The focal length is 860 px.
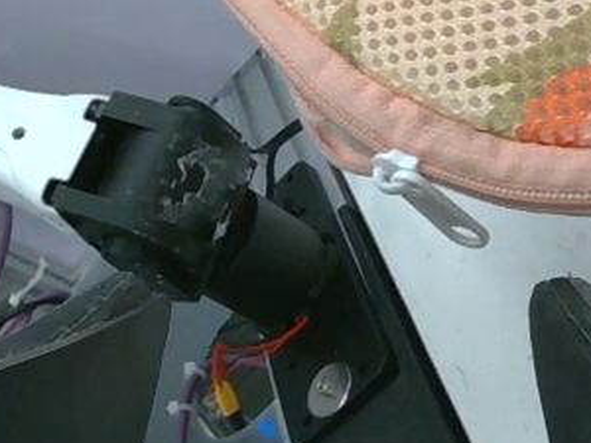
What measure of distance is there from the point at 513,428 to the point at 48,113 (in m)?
0.264

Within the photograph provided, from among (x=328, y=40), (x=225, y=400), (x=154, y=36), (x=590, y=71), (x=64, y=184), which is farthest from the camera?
(x=154, y=36)

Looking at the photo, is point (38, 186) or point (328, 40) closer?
point (328, 40)

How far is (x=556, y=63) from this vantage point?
0.120 m

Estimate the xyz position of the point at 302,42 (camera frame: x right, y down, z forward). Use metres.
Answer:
(0.001, -0.031, 0.149)

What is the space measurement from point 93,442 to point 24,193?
1.058 ft

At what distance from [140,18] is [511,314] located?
451mm

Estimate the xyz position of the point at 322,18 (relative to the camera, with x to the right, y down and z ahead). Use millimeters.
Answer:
(5, -35, 147)

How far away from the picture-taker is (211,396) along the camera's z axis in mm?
496

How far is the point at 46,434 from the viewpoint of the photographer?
0.099m

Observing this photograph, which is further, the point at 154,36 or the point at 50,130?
the point at 154,36

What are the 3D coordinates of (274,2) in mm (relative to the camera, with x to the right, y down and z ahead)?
(-4, -40, 156)

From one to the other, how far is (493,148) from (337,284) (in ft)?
1.135

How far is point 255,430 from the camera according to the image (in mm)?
473

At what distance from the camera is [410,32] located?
136mm

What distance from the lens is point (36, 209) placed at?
421 millimetres

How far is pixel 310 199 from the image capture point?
53.3 centimetres

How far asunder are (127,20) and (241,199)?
32.5cm

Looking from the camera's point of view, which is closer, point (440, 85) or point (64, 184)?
point (440, 85)

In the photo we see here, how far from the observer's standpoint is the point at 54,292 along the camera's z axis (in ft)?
2.473

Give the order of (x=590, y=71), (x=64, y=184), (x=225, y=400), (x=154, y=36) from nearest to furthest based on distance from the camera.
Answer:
(x=590, y=71)
(x=64, y=184)
(x=225, y=400)
(x=154, y=36)

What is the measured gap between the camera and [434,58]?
131 mm

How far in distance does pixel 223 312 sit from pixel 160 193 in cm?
17.4
